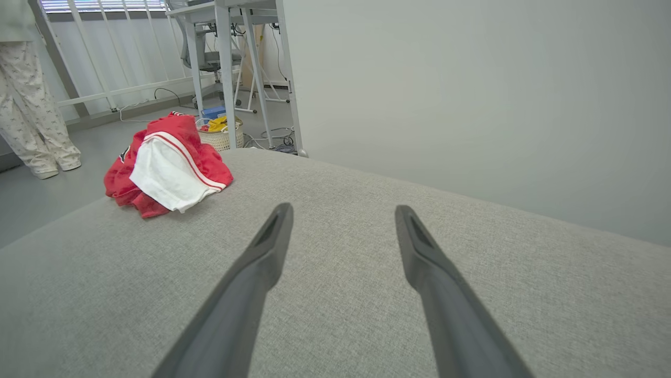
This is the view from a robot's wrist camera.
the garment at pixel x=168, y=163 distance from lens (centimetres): 33.7
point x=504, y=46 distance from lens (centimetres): 42.4
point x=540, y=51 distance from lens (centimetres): 39.8
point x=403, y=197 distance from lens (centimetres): 35.8
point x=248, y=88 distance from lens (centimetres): 271.4
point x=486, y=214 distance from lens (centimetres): 31.5
